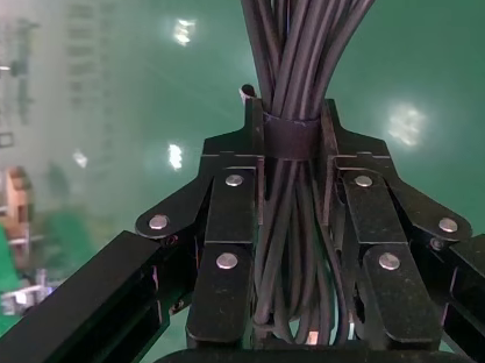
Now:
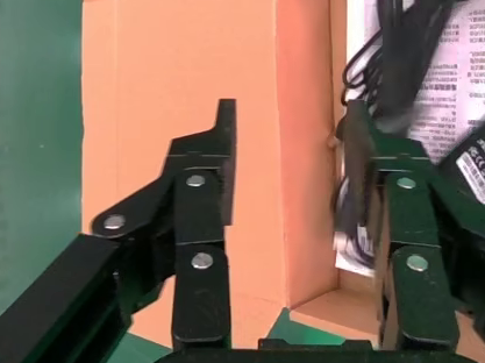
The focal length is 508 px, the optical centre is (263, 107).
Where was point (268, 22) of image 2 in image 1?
out of view
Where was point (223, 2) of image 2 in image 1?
out of view
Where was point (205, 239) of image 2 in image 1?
on the gripper
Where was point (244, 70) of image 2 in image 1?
out of view
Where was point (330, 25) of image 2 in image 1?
out of view
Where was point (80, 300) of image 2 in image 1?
on the gripper
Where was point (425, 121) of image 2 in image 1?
out of view
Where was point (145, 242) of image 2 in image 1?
on the gripper
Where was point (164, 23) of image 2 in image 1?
out of view
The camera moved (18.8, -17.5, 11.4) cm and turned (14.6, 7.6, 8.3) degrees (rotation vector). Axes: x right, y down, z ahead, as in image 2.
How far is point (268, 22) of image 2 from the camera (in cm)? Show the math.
In image 1: out of view, so can't triangulate
Depth by eye ≈ 31.6 cm
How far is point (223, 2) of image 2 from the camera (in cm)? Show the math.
In image 1: out of view, so can't triangulate
Depth by eye ≈ 34.4 cm
